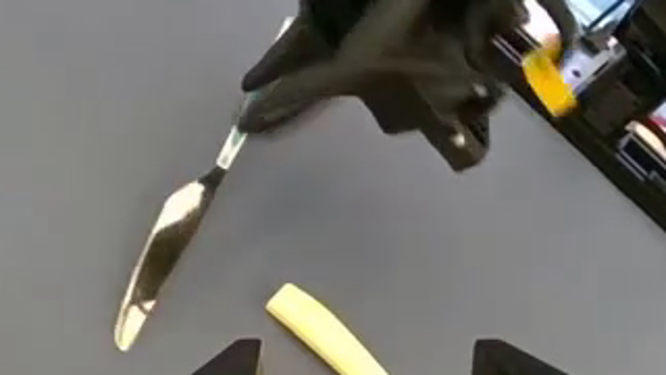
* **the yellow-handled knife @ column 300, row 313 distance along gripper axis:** 0.20m
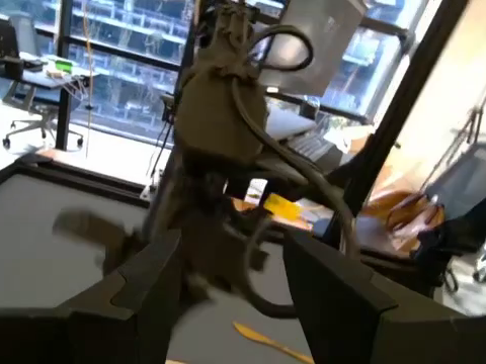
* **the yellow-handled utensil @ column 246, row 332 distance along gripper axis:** 0.29m
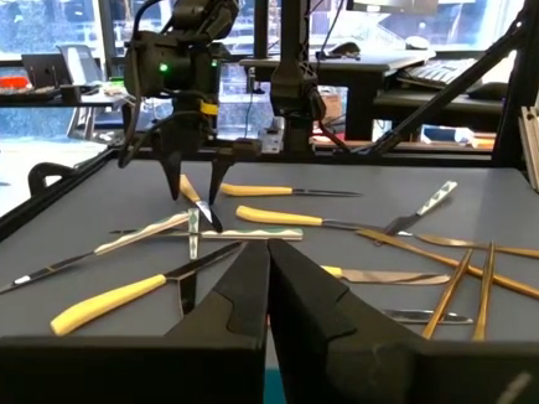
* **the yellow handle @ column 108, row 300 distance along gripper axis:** 0.20m
